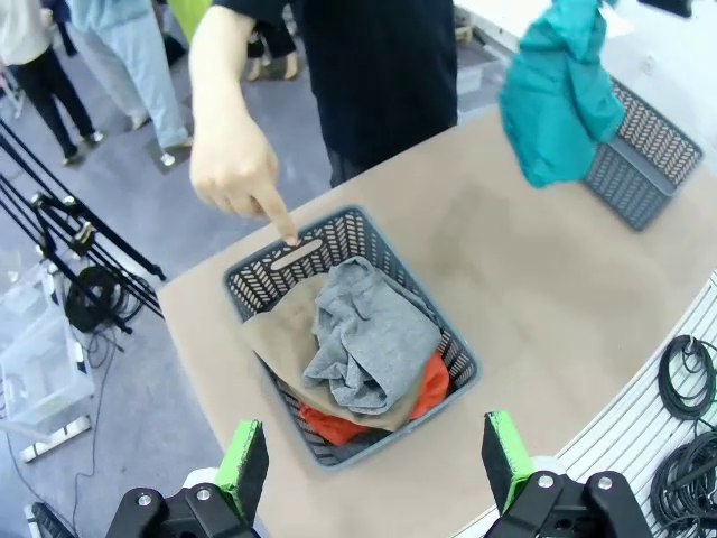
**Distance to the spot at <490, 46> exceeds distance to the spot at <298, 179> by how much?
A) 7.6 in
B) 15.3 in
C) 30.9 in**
B

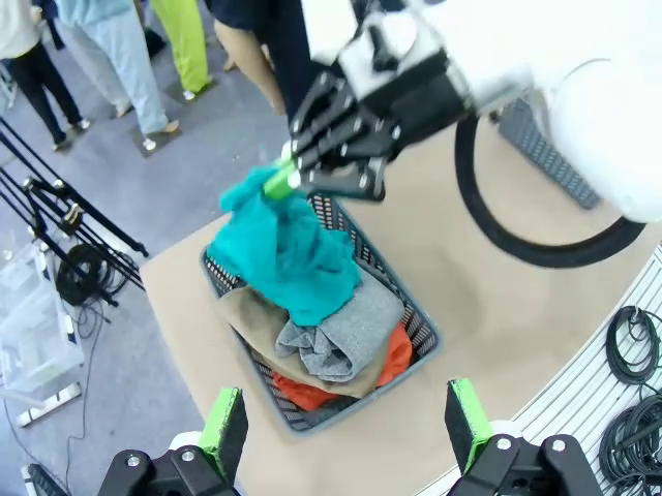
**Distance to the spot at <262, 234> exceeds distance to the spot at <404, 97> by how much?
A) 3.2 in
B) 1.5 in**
A

